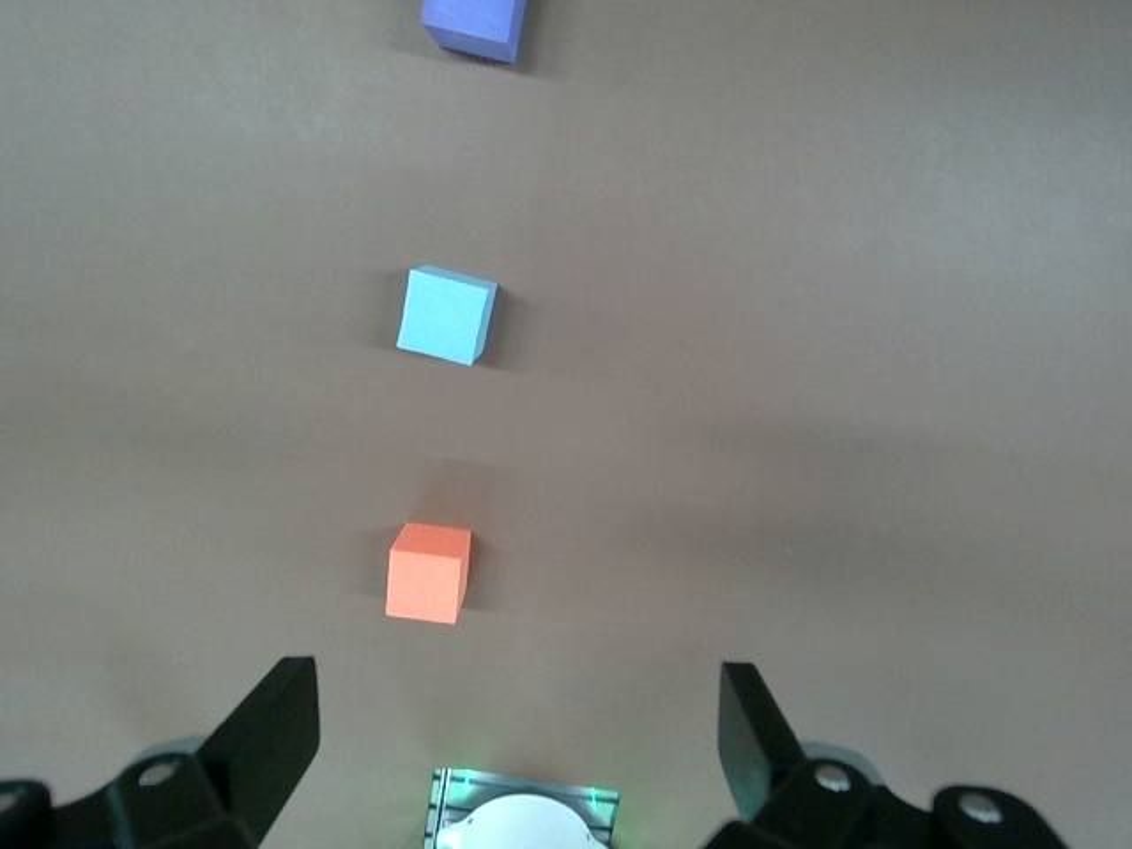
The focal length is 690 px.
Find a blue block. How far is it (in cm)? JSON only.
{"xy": [444, 315], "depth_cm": 51.2}
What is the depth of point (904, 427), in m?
0.60
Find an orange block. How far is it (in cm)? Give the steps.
Position in the image: (428, 570)
Edges: (421, 619), (433, 526)
Span in the image = sqrt((433 - 421)^2 + (619 - 526)^2) = 94 px
Actual span: about 8.1 cm
Depth = focal length * actual span / span in the image = 690 * 8.1 / 94 = 59.5 cm
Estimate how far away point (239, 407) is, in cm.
59.4
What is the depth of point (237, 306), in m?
0.57
